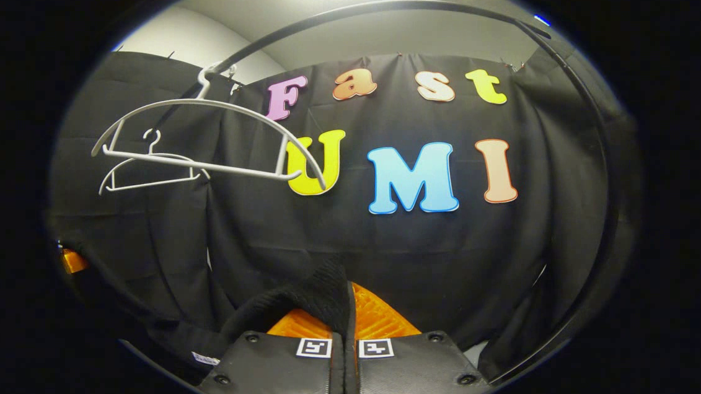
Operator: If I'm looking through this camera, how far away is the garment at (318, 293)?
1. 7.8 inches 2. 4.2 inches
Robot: 2
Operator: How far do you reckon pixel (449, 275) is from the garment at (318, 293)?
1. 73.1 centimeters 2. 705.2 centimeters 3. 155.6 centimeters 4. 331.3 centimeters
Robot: 1
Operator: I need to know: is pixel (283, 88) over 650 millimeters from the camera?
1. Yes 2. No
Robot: 1
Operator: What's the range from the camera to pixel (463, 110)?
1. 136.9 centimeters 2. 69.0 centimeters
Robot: 2
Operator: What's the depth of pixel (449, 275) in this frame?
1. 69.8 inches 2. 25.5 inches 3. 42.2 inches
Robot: 2
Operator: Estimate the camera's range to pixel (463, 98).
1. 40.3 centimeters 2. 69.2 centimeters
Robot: 2
